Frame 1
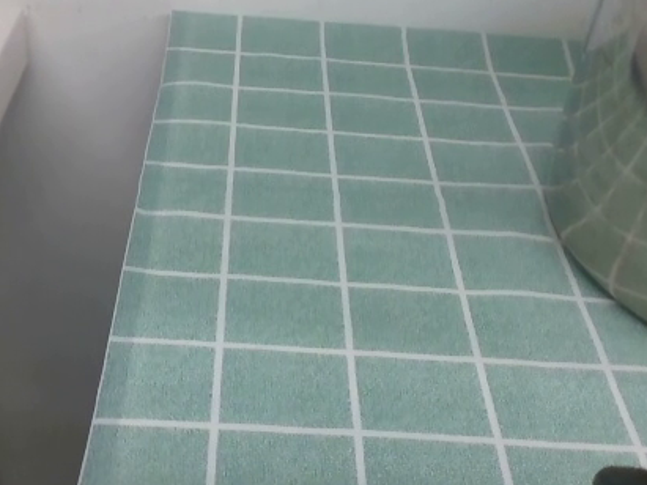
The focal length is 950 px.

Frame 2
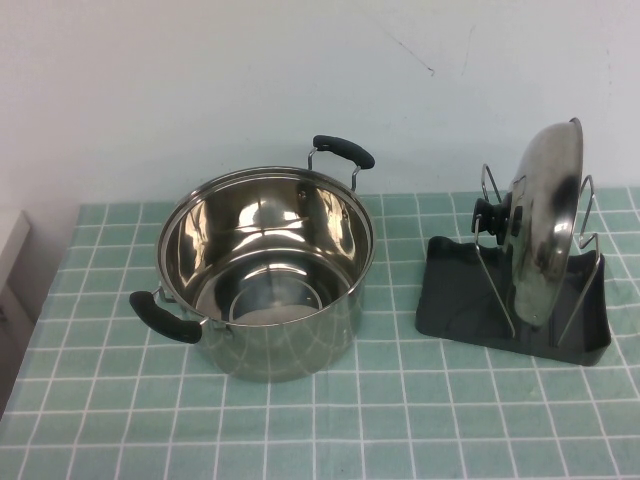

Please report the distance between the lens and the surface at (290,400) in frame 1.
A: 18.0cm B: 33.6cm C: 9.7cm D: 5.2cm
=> B
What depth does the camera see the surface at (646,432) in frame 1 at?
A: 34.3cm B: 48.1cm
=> A
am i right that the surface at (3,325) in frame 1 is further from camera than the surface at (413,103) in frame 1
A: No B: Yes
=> B
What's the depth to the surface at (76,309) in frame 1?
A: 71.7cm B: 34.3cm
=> A
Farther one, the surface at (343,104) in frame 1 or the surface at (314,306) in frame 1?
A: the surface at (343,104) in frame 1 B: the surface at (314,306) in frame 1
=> A
